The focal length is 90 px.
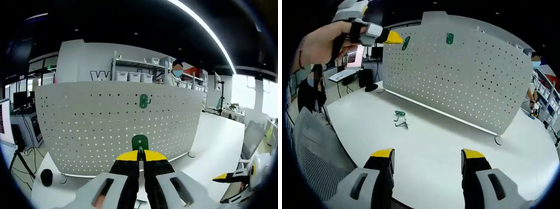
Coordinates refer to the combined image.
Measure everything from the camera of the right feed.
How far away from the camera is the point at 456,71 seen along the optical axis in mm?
302

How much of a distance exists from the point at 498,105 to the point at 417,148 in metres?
0.324

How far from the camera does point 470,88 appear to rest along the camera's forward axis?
11.92 inches

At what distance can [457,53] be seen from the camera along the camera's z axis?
0.888 ft

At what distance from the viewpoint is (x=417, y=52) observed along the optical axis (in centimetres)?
33.3

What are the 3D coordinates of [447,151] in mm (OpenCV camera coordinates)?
(65, 133, 249)

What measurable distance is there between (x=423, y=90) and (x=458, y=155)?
0.297m

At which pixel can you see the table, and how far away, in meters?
(455,130), 0.327 meters

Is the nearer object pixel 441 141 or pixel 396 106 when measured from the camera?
pixel 441 141

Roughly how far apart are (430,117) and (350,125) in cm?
33.0

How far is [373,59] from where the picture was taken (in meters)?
2.212

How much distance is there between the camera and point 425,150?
0.805 feet

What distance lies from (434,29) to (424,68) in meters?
0.175

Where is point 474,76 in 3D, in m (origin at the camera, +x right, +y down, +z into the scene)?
(0.169, -0.106, 0.277)

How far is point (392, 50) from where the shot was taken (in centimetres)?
38.5

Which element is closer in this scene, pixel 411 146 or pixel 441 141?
pixel 411 146

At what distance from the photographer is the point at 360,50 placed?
50.7 centimetres

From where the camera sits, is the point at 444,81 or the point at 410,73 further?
the point at 410,73
